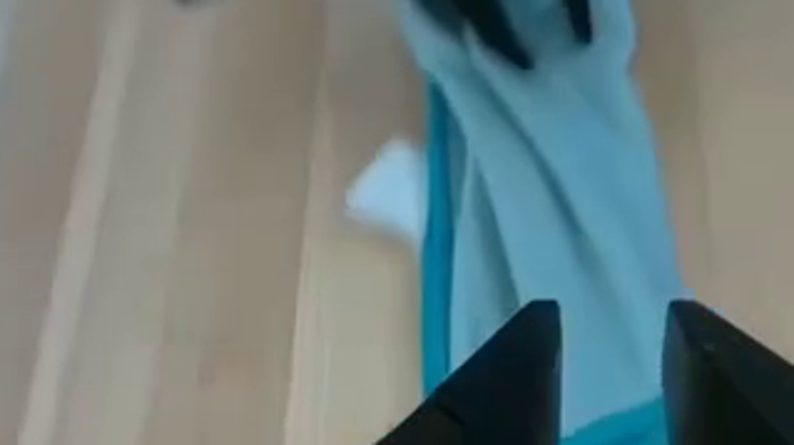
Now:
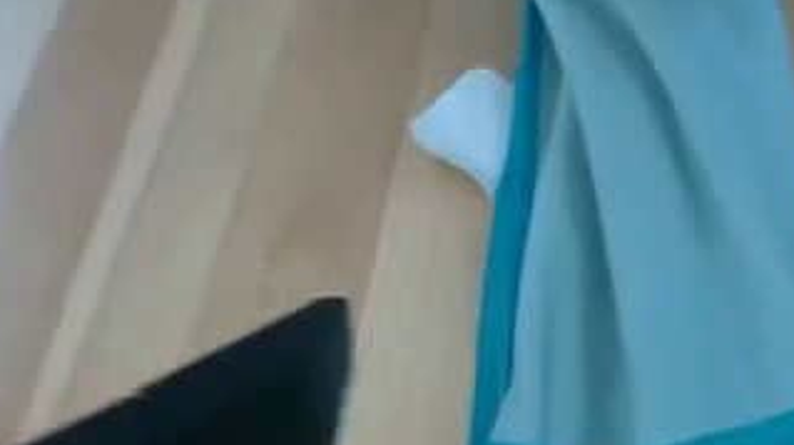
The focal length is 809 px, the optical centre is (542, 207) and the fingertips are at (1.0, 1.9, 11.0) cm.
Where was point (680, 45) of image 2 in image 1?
[557, 124]
